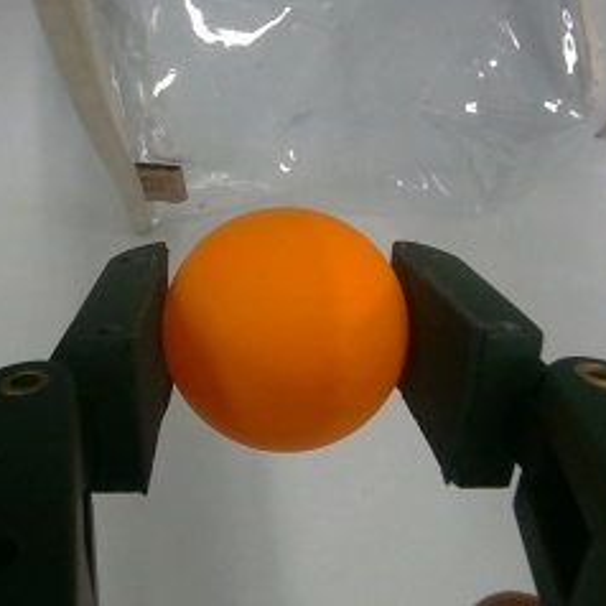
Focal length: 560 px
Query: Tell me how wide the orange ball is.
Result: 41 mm
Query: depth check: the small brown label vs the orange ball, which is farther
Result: The small brown label
